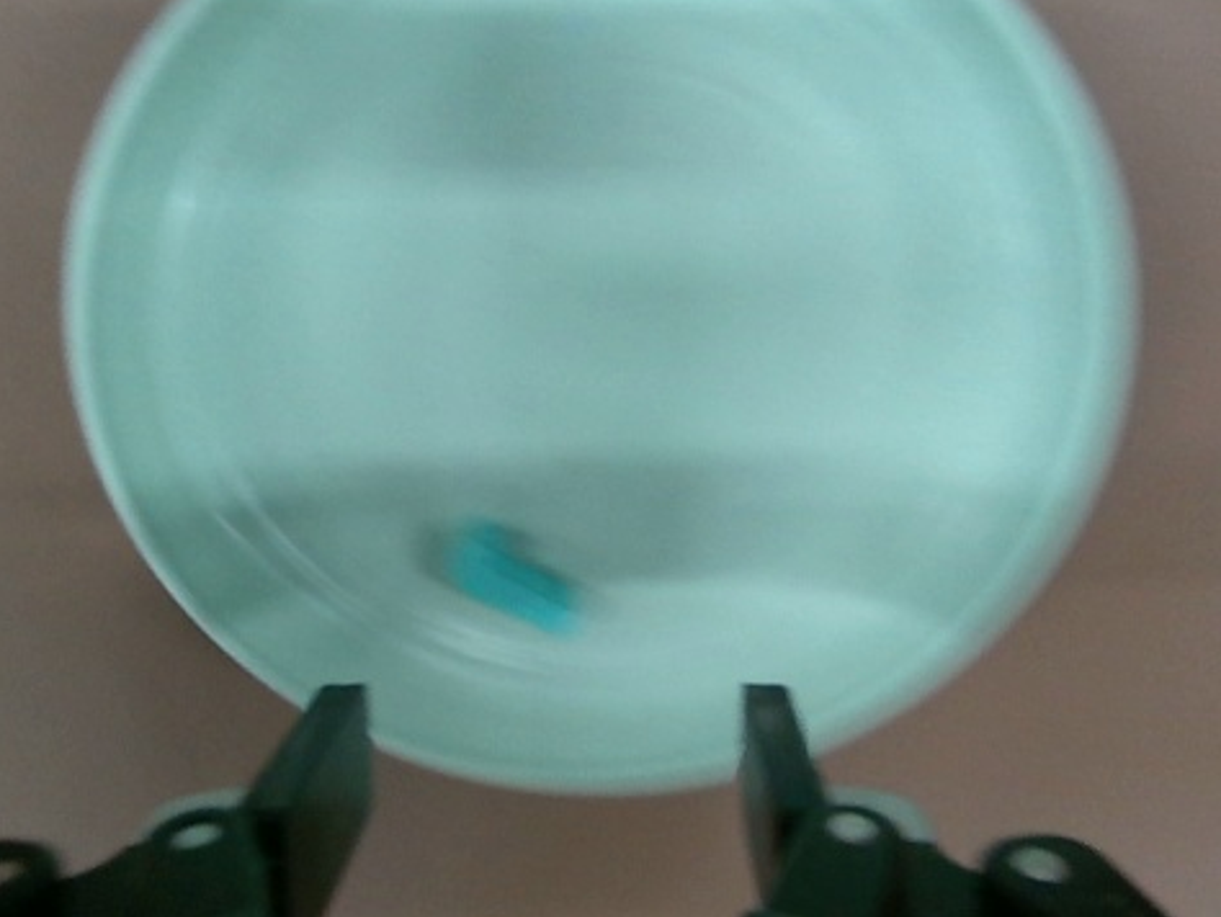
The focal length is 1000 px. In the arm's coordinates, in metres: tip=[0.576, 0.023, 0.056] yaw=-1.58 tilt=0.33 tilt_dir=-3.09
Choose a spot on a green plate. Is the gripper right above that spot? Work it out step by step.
Green plate: at (598, 194)
Going straight down, the gripper lands at: (561, 520)
Offset right in the picture ≈ 0.010 m
Offset up in the picture ≈ 0.073 m
Picture right, in the arm's axes = (cos(yaw), sin(yaw)) = (cos(-1.58), sin(-1.58)) = (-0.009, -1.000)
Picture up, in the arm's axes = (-sin(yaw), cos(yaw)) = (1.000, -0.009)
Move = offset right × picture right + offset up × picture up = 0.010 × (-0.009, -1.000) + 0.073 × (1.000, -0.009) = (0.073, -0.011) m
Target = tip + move = (0.576, 0.023) + (0.073, -0.011) = (0.649, 0.012) m
Distance to move = √(0.073² + (-0.011)²) = 0.074 m
Lined up (within 0.02 m)? 0.074 ≥ 0.02, so no
